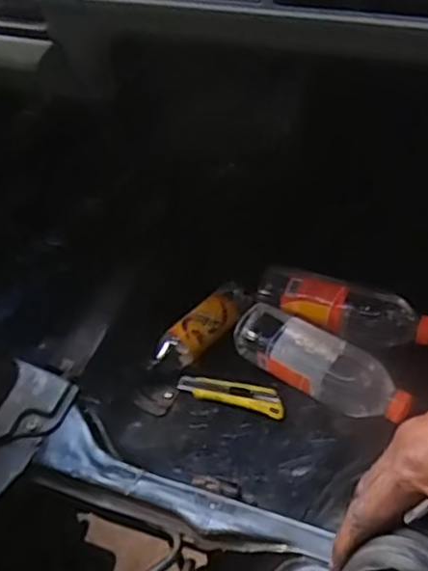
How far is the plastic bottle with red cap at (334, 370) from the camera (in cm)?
85.2
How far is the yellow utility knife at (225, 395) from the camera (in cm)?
86.5
